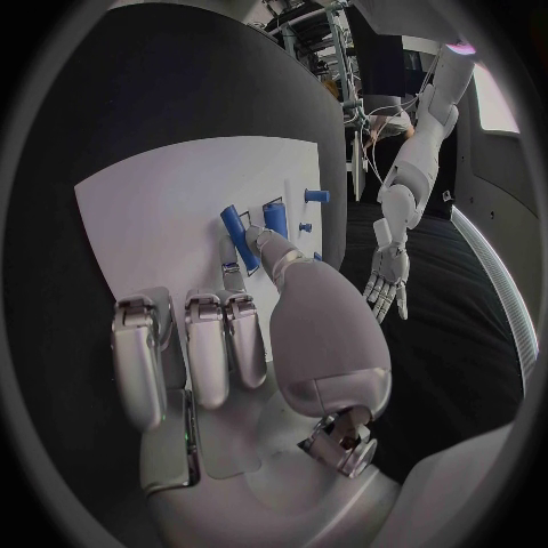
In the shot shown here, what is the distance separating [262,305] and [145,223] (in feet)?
0.53

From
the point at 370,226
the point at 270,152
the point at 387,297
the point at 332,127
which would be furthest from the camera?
the point at 370,226

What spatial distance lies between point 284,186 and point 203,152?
13.1 centimetres

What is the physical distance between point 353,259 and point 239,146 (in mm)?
1447

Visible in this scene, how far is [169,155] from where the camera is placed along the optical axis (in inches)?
3.62

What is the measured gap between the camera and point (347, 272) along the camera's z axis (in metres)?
1.23

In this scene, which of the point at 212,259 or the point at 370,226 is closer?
the point at 212,259

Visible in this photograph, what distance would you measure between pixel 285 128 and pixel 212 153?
0.497ft

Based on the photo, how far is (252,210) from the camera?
174mm

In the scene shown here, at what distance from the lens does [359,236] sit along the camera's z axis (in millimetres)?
1590

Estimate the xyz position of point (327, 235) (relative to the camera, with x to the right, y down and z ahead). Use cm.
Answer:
(17.2, -9.2, 43.7)

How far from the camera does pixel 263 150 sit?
17.2 cm

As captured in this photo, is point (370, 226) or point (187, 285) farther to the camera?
point (370, 226)

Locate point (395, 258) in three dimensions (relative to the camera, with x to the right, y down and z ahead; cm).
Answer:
(29.4, -2.8, 28.8)

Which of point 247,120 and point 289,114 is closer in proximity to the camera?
point 247,120

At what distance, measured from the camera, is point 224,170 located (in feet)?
0.44

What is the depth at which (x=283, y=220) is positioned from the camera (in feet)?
0.57

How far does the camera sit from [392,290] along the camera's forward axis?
0.31m

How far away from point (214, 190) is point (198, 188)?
17 millimetres

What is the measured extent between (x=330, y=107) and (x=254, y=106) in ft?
1.30

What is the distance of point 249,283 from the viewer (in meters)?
0.19

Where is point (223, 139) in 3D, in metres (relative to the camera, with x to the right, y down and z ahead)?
(-0.047, -0.107, 0.127)

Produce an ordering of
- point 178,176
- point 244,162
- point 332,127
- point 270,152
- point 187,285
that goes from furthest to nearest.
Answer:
point 332,127 → point 270,152 → point 244,162 → point 187,285 → point 178,176
